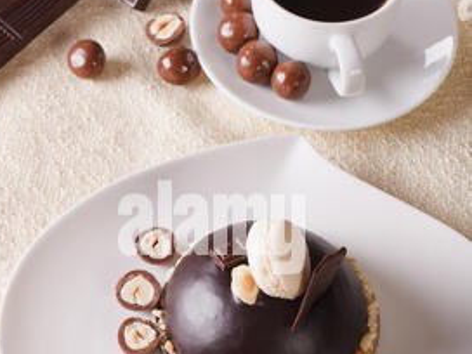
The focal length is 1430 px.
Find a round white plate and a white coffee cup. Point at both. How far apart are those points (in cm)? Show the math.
Round white plate: pixel (386, 70), depth ≈ 64.8 cm
White coffee cup: pixel (323, 33), depth ≈ 61.4 cm
Offset in the image plane ≈ 3.3 cm
Depth offset = 64.8 - 61.4 = 3.4 cm
Straight-line distance = √(offset in the image plane² + depth offset²) = √(3.3² + 3.4²) = 4.7 cm
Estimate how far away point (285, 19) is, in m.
0.617
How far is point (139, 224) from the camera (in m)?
0.623
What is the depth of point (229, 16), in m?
0.646
